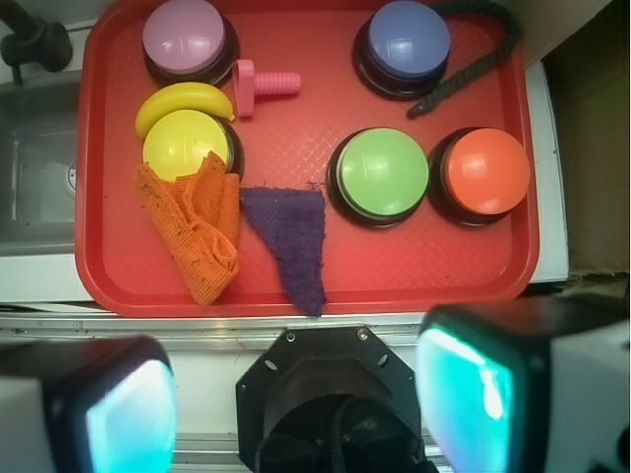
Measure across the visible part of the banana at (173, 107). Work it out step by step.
Actual size ≈ 7.7 cm
Opposite edges: (137, 115), (227, 97)
Size in the image = √((227 − 137)² + (115 − 97)²) = 92 px
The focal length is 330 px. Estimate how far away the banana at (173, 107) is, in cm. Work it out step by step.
Distance = focal length × actual size / size in the image = 330 × 7.7 / 92 = 27.6 cm
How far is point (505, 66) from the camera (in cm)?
29.1
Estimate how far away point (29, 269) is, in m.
0.285
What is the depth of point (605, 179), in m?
0.264
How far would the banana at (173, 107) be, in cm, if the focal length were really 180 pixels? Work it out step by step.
Distance = focal length × actual size / size in the image = 180 × 7.7 / 92 = 15.1 cm
